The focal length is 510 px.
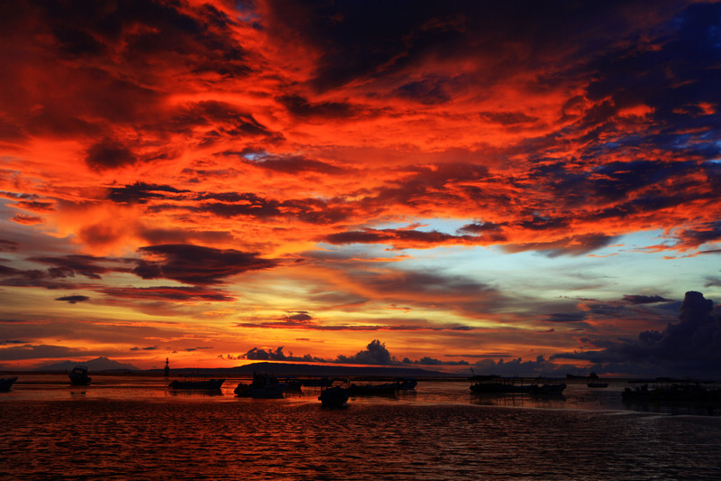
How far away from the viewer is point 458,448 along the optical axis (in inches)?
1698

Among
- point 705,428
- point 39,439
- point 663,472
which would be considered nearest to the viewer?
point 663,472

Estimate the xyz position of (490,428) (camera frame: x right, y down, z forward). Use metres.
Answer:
(15.22, 21.91, 59.16)

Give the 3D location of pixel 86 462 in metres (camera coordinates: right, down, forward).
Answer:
(-19.23, 15.54, 35.47)

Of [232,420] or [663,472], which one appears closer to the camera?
[663,472]

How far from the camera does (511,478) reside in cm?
3203

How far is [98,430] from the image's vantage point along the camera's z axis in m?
51.6

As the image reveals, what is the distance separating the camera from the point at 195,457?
3806 cm

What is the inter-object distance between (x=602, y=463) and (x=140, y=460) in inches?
1339

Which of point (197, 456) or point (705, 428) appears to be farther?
point (705, 428)

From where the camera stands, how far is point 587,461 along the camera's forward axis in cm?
3841

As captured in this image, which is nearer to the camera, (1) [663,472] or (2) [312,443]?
(1) [663,472]

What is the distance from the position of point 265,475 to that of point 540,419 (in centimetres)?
5072

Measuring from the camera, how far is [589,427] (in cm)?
6088

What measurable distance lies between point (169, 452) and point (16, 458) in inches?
405

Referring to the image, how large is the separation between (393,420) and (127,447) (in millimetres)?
35230

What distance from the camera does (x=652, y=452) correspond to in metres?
42.9

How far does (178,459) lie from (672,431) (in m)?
52.9

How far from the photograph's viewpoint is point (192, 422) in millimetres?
61219

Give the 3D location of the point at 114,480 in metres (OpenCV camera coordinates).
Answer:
(-14.83, 14.42, 30.45)

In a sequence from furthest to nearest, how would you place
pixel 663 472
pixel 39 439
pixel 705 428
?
pixel 705 428
pixel 39 439
pixel 663 472

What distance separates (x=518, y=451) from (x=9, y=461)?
38.2m

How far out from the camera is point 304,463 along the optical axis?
3622cm
